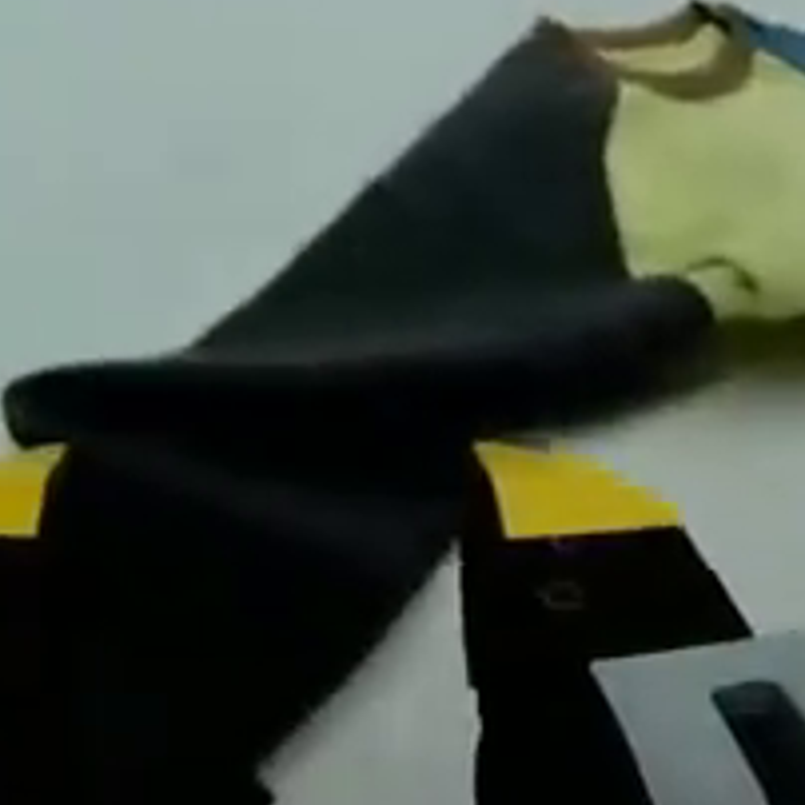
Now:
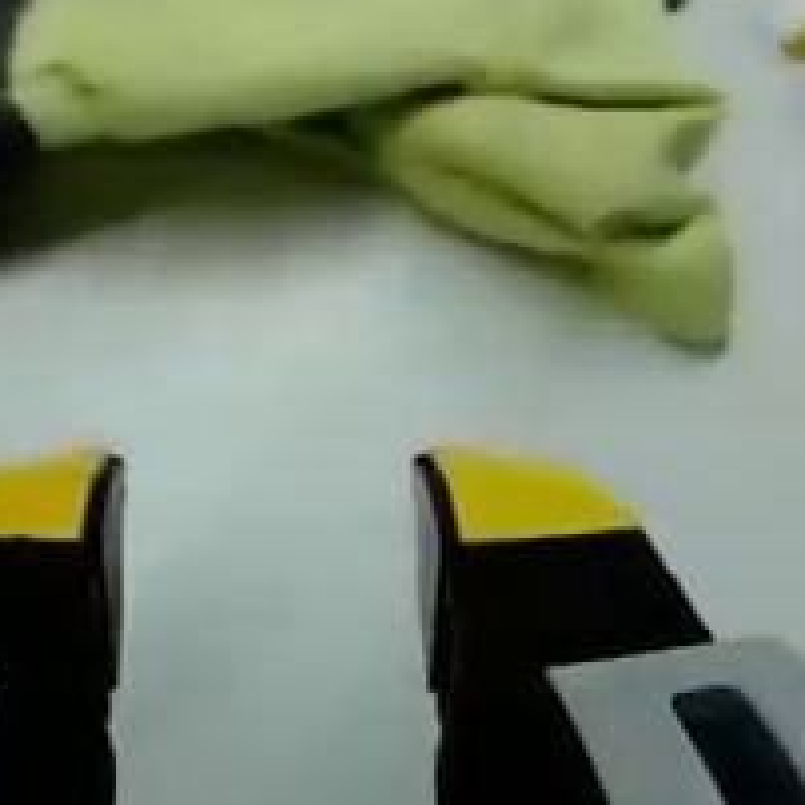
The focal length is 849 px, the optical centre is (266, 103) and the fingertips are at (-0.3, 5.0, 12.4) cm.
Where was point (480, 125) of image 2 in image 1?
out of view
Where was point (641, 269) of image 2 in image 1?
out of view
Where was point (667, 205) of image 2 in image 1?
out of view
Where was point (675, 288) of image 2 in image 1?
out of view
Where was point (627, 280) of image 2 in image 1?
out of view
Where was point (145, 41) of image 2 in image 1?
[740, 225]
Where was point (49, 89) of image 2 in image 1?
[717, 279]
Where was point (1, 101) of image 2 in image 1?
[659, 280]
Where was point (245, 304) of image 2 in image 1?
[788, 454]
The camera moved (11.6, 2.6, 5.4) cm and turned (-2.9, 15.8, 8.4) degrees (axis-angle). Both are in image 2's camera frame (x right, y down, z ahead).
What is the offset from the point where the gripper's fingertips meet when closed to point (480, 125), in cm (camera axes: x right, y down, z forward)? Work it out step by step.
Match in image 1: out of view, so can't triangulate
Depth by eye ≈ 20.3 cm
Right of the camera = (x − centre x) × depth / focal length = (480 − 266) × 20.3 / 849 = 5.1 cm
Down from the camera = (y − centre y) × depth / focal length = (125 − 103) × 20.3 / 849 = 0.5 cm
Offset = (right, down, depth) − fingertips = (5.1, 0.5, 20.3) − (-0.3, 5.0, 12.4) = (5.4, -4.5, 7.9) cm
Between the fingers? no
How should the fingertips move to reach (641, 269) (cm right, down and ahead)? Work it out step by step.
Match in image 1: out of view, so can't triangulate
Depth by eye ≈ 19.1 cm
Right of the camera ≈ 9.2 cm
Down from the camera ≈ 4.1 cm
Offset = (right, down, depth) − fingertips = (9.2, 4.1, 19.1) − (-0.3, 5.0, 12.4) = (9.5, -0.9, 6.7) cm
Between the fingers? no
